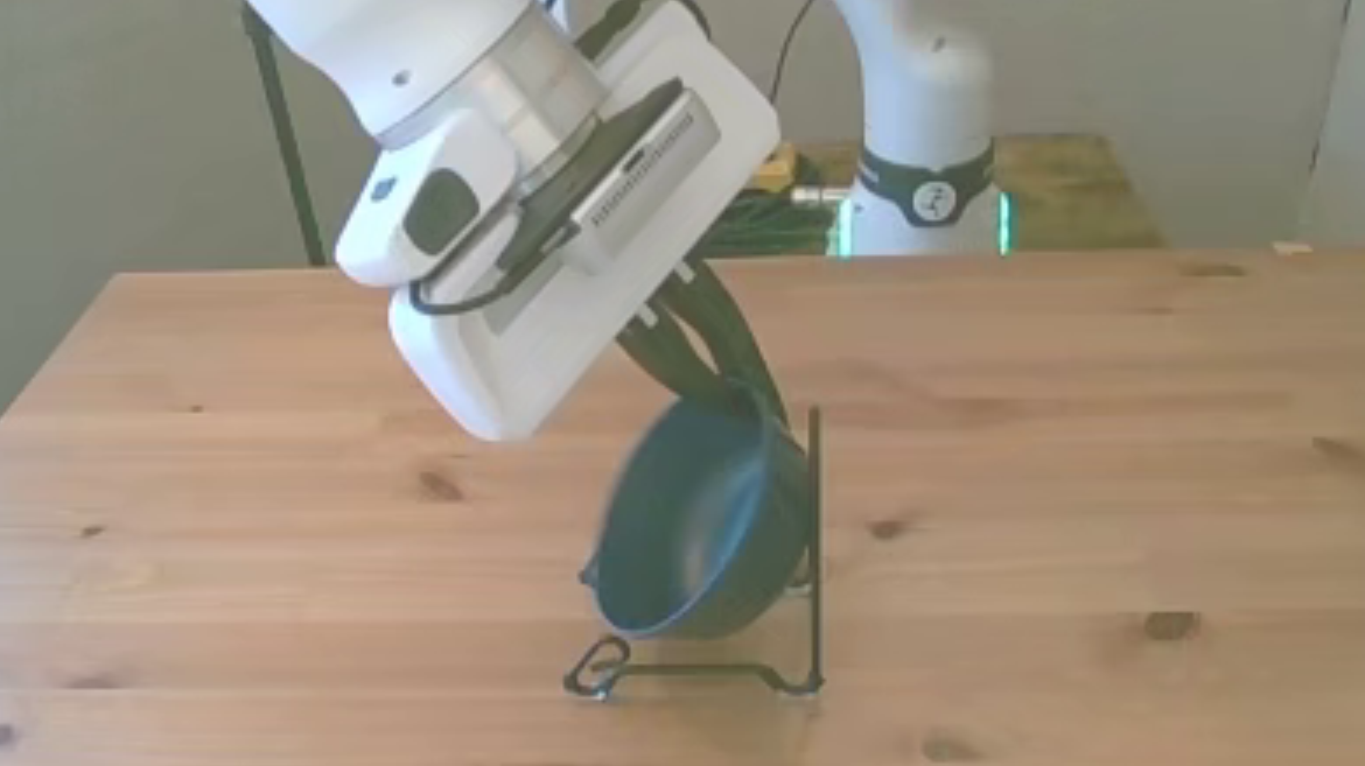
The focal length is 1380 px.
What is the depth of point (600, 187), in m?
0.588
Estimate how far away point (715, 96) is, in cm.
61.5
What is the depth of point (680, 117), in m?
0.607
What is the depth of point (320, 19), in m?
0.513
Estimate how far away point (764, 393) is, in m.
0.642
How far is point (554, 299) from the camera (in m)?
0.574
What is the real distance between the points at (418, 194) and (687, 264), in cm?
13.7
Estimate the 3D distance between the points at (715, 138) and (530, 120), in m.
0.105
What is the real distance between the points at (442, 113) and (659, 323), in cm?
13.8
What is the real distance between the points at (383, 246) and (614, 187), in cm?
11.0
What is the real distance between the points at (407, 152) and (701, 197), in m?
0.133
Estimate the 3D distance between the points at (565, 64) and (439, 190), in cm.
7.4
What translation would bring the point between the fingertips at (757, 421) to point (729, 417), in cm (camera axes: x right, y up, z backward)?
-1.3, 0.2, 1.5
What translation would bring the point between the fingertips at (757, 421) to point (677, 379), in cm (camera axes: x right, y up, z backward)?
-3.7, 2.0, 2.8
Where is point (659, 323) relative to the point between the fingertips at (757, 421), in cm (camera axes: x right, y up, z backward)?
-4.4, 4.5, 4.4
